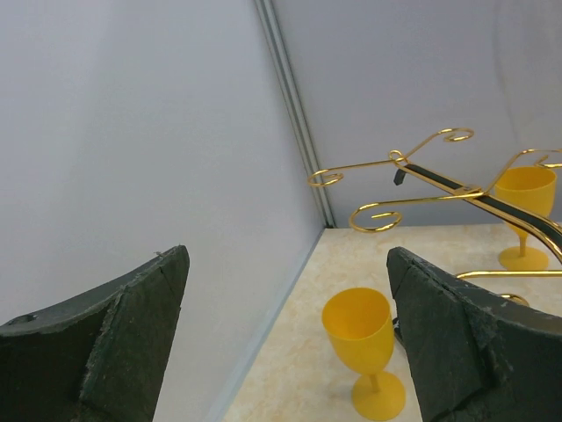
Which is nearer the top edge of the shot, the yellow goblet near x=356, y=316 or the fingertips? the fingertips
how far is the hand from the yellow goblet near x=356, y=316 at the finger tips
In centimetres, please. 33.4 centimetres
